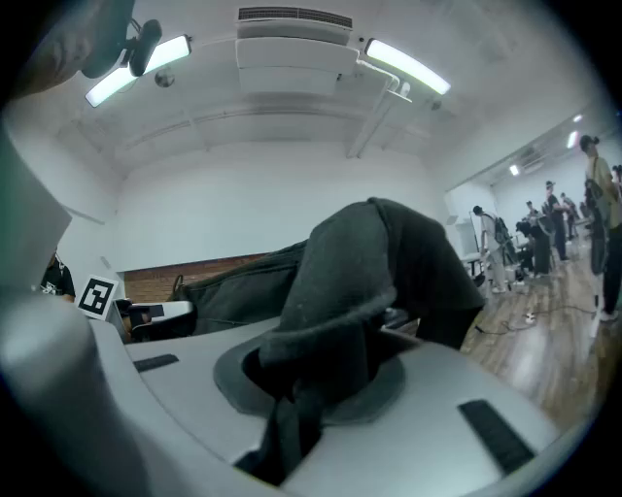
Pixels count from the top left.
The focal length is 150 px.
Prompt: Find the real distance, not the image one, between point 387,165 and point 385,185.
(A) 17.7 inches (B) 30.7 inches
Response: A

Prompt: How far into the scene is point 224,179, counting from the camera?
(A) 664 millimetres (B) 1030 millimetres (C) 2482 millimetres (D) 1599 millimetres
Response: D

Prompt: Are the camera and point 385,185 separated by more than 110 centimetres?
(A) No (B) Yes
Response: B

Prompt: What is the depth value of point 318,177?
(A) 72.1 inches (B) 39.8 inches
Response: A

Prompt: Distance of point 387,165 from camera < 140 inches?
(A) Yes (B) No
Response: A

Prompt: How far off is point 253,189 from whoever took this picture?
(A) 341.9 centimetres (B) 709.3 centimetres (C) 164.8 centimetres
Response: C

